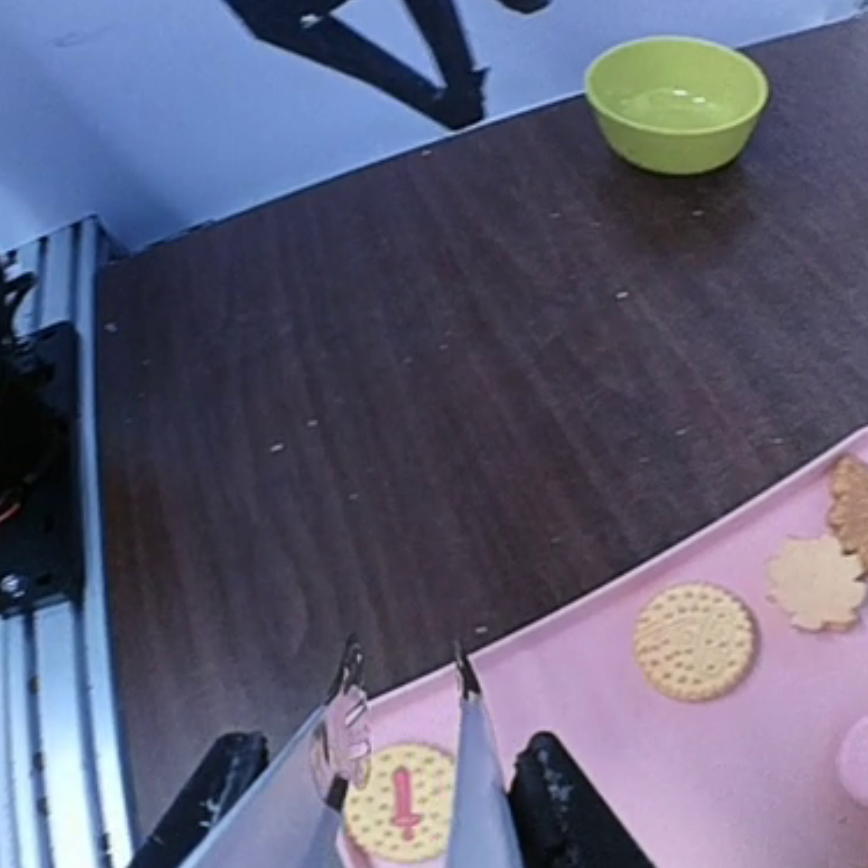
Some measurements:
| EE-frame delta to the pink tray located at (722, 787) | Right by 12.6 cm, down by 15.8 cm and forward by 9.2 cm. |
